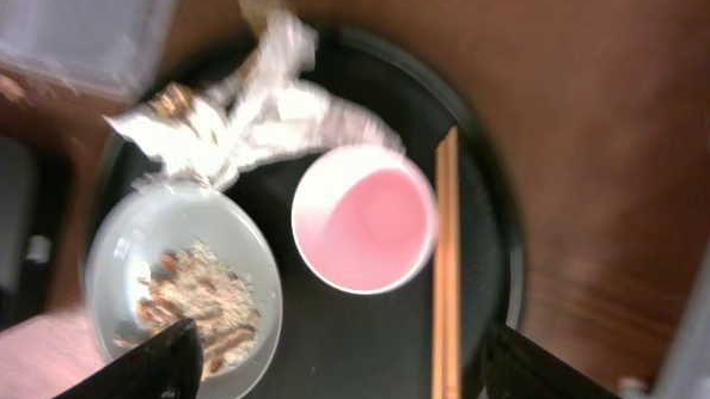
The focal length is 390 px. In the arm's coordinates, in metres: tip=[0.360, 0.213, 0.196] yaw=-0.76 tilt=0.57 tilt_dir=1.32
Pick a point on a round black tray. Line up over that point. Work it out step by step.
Round black tray: pixel (349, 367)
Going straight down, the gripper lands at: (405, 277)
Error right in the picture ≈ -0.053 m
Error up in the picture ≈ -0.079 m
Picture right, in the arm's axes = (cos(yaw), sin(yaw)) = (cos(-0.76), sin(-0.76)) = (0.725, -0.689)
Picture up, in the arm's axes = (-sin(yaw), cos(yaw)) = (0.689, 0.725)
Move = error right × picture right + error up × picture up = -0.053 × (0.725, -0.689) + (-0.079) × (0.689, 0.725) = (-0.093, -0.021) m
New position = tip + move = (0.360, 0.213) + (-0.093, -0.021) = (0.267, 0.192) m
Length of the move = √((-0.093)² + (-0.021)²) = 0.095 m
Lined up before moving (within 0.02 m)? 0.095 ≥ 0.02, so no
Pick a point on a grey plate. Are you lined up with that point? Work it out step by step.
Grey plate: pixel (166, 216)
Going straight down, the gripper lands at: (405, 277)
Error right in the picture ≈ -0.215 m
Error up in the picture ≈ 0.033 m
Picture right, in the arm's axes = (cos(yaw), sin(yaw)) = (cos(-0.76), sin(-0.76)) = (0.725, -0.689)
Picture up, in the arm's axes = (-sin(yaw), cos(yaw)) = (0.689, 0.725)
Move = error right × picture right + error up × picture up = -0.215 × (0.725, -0.689) + 0.033 × (0.689, 0.725) = (-0.133, 0.172) m
New position = tip + move = (0.360, 0.213) + (-0.133, 0.172) = (0.227, 0.385) m
Length of the move = √((-0.133)² + 0.172²) = 0.217 m
Lined up (within 0.02 m)? 0.217 ≥ 0.02, so no
